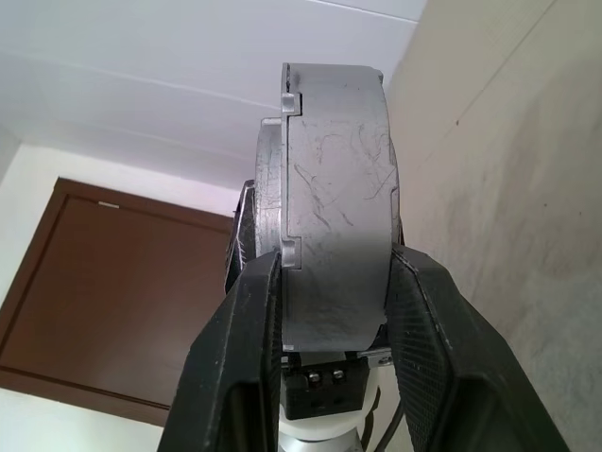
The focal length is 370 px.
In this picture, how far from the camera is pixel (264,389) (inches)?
~2.3 in
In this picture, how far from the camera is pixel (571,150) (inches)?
~7.6 in
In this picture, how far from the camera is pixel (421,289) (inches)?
~2.8 in
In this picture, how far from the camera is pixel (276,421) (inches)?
~2.7 in
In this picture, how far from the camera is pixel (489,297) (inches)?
~9.5 in
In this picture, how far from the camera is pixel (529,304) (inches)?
~7.9 in
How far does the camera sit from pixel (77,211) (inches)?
~53.0 in
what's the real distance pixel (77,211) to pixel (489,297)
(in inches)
~57.3 in
